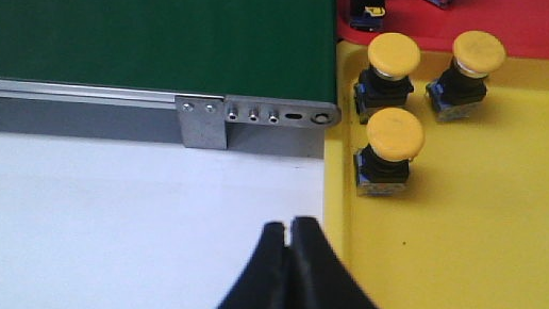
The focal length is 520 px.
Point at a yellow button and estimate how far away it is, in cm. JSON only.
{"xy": [395, 134], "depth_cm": 33.7}
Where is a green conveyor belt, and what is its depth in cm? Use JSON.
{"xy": [52, 6], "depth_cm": 38.5}
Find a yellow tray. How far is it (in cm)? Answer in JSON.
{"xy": [497, 260], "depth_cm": 37.2}
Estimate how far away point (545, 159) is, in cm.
42.0
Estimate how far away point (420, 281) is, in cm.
36.1
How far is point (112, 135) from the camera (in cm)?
41.3
